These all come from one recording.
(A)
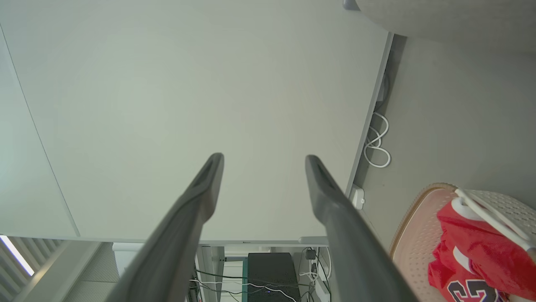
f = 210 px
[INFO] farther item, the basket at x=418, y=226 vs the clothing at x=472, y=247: The basket.
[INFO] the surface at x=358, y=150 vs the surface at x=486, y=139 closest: The surface at x=486, y=139.
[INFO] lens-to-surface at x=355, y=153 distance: 80 cm.
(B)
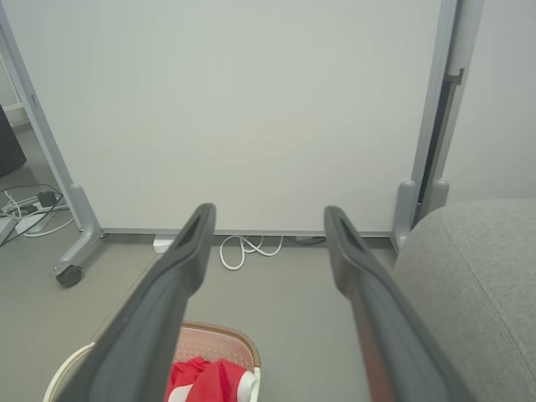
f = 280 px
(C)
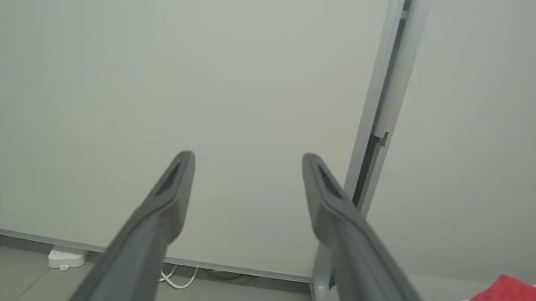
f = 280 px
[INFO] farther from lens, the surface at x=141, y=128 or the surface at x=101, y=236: The surface at x=101, y=236.
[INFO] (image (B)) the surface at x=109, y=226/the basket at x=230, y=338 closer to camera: The basket at x=230, y=338.
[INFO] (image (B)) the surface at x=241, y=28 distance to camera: 57 cm.
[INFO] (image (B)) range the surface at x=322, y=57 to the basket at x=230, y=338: 58 cm.
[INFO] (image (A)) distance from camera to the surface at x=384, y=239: 74 cm.
